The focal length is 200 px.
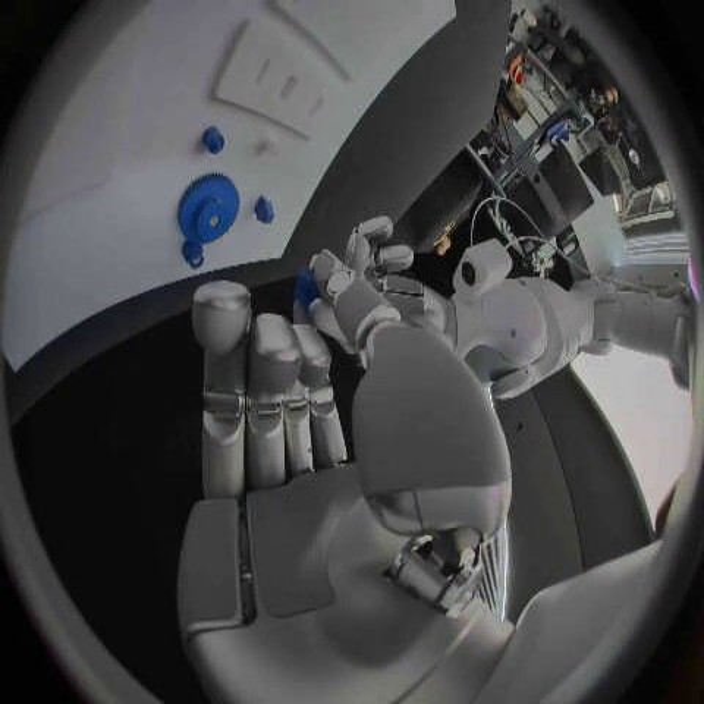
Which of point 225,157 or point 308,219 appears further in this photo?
point 308,219

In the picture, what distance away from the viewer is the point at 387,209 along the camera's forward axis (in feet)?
1.534

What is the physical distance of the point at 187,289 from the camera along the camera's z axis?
0.201 meters

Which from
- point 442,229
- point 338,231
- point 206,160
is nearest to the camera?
point 206,160

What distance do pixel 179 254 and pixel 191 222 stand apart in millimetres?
44

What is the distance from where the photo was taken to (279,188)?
193mm

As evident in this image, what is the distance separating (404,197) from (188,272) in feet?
1.711

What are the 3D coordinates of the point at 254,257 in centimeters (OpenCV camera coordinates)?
(-13.0, -10.7, 25.4)

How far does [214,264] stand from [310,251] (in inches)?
8.30

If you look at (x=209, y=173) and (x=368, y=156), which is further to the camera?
(x=368, y=156)

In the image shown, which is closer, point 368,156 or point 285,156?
point 285,156

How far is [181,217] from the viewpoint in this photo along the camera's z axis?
0.388 ft

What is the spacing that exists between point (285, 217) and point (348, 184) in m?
0.124

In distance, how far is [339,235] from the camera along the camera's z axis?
0.414 meters

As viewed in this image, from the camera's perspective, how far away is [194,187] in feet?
0.372

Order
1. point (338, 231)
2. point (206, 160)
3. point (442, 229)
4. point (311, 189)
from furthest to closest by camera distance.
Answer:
point (442, 229), point (338, 231), point (311, 189), point (206, 160)

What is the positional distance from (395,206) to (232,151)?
467 millimetres

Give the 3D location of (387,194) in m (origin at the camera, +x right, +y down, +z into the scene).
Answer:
(0.098, -0.291, 0.399)

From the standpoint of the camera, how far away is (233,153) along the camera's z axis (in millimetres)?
121

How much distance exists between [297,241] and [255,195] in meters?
0.146

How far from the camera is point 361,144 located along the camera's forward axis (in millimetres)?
223

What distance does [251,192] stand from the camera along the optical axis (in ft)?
0.556

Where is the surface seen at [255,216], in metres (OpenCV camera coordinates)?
(-0.106, -0.127, 0.200)
